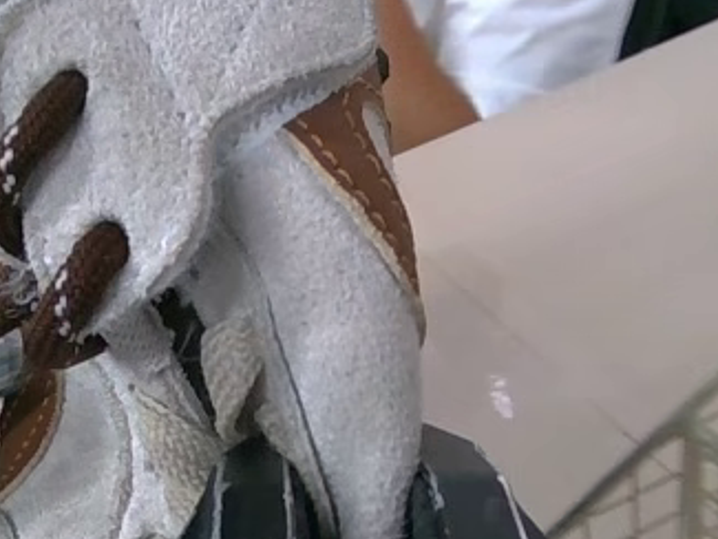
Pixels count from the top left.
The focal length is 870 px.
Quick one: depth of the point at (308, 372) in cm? 7.6
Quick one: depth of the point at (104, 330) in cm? 9.2
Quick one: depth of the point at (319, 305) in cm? 7.7
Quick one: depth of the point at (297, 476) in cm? 7.6
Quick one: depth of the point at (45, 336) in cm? 9.2
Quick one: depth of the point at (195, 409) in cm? 9.5
